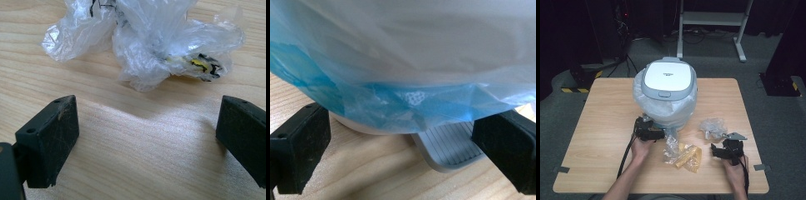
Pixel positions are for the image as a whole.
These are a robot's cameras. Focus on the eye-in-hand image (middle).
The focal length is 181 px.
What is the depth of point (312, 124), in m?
0.075
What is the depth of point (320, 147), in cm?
8.2
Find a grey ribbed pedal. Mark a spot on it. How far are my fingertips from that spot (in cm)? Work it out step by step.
Where the fingertips would meet: at (398, 112), depth ≈ 11.4 cm
Grey ribbed pedal: at (449, 144), depth ≈ 9.3 cm
Ahead = object depth - fingertip depth = 9.3 - 11.4 = -2.1 cm
Right of the fingertips ≈ 2.5 cm
Down from the fingertips ≈ 1.6 cm
Distance = sqrt(ahead^2 + right^2 + down^2) = sqrt((-2.1)^2 + 2.5^2 + 1.6^2) = 3.6 cm
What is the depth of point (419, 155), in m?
0.122
